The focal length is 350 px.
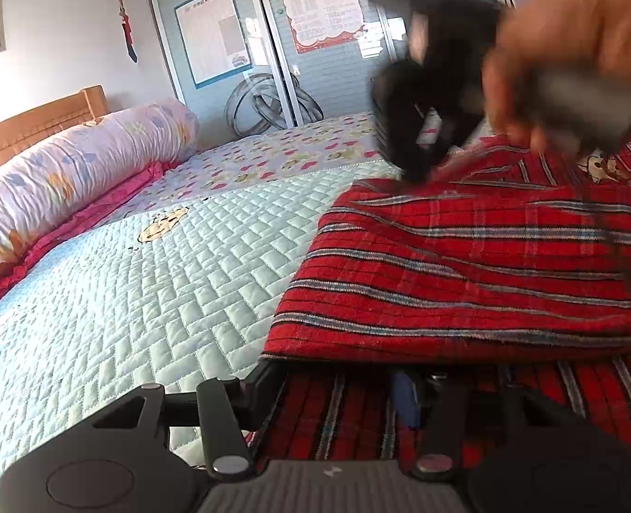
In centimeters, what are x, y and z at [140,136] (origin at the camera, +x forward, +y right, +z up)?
(105.4, -62.0, 42.7)

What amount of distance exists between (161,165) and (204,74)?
1230 millimetres

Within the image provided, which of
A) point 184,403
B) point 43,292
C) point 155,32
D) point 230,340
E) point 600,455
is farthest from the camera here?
point 155,32

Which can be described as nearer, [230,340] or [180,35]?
[230,340]

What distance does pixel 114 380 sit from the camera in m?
0.188

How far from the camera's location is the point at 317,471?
5.6cm

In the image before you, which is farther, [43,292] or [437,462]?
[43,292]

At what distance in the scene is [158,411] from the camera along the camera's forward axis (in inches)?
2.98

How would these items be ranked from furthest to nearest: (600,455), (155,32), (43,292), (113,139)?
(155,32), (113,139), (43,292), (600,455)

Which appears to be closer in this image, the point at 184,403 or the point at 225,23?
the point at 184,403

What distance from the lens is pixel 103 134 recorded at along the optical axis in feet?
3.017

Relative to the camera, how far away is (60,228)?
0.736 metres

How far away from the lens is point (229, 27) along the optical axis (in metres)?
1.813

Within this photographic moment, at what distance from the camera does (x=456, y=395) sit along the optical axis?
0.267ft

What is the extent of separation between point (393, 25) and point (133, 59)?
1516 mm

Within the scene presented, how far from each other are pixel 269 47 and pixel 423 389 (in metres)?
2.212

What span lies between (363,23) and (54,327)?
6.593ft

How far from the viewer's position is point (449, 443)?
0.060m

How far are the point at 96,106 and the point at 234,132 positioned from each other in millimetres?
1018

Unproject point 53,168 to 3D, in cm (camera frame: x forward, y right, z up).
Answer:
(72.3, -72.4, 25.4)

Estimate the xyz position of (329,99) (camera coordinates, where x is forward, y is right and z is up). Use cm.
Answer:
(189.5, 7.4, 93.0)

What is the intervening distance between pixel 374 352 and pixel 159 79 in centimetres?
231.9

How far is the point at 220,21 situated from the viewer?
5.906 feet
